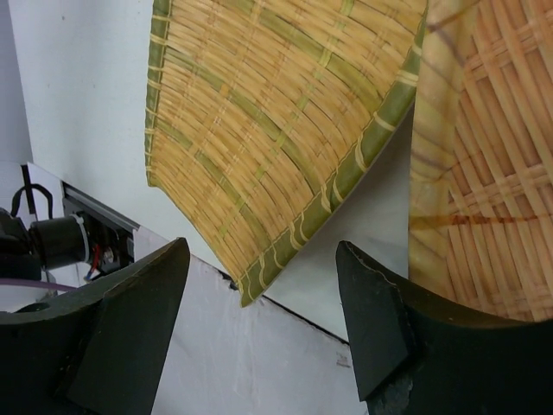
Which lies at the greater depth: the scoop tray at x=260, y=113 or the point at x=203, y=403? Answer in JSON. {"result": "point at x=203, y=403"}
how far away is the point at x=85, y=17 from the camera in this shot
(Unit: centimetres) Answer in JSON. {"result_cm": 34.4}
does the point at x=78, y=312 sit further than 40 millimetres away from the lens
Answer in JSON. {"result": true}
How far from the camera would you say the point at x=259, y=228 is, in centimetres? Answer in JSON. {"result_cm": 18.3}
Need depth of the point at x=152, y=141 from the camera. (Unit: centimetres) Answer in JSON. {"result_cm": 23.3}
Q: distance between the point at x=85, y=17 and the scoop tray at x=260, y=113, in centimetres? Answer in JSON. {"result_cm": 28.6}
